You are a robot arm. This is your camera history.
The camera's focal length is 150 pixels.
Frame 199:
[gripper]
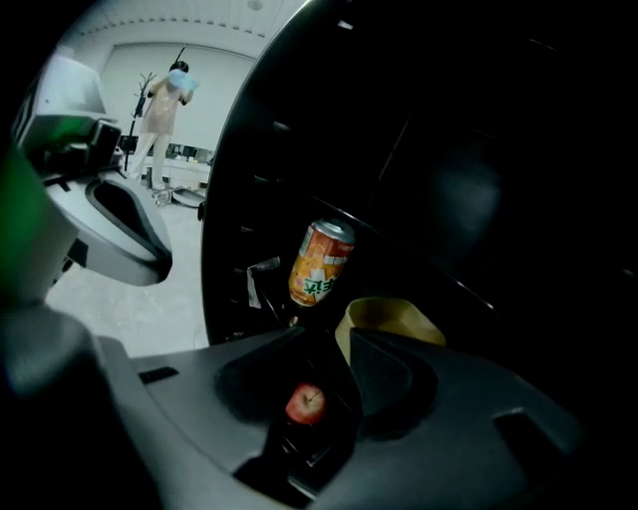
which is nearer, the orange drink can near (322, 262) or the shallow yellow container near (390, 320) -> orange drink can
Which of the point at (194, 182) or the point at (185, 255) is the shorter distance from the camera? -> point at (185, 255)
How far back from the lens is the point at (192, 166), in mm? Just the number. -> 1662
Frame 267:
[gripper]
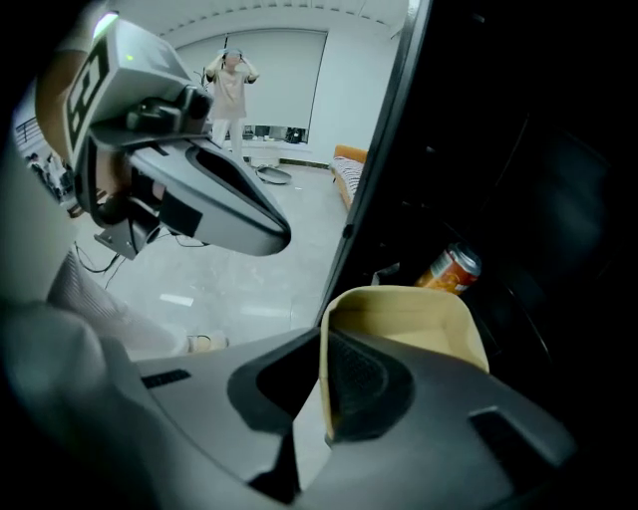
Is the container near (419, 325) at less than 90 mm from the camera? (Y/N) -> N.
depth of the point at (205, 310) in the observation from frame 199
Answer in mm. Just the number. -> 215
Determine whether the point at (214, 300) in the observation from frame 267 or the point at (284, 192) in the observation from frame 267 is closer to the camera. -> point at (214, 300) in the observation from frame 267
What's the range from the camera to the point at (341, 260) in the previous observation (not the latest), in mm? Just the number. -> 176
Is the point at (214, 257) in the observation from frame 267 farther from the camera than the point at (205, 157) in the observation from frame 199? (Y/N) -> N.
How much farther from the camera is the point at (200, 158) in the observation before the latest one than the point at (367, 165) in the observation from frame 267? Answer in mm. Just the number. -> 1725
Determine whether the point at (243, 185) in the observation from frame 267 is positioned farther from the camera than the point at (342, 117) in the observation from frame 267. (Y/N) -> N.
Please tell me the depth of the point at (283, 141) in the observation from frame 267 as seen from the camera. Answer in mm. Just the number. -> 2197
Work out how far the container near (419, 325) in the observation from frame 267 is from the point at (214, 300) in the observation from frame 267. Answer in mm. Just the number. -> 771
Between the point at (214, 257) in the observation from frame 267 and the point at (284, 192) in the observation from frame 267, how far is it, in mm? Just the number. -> 1044
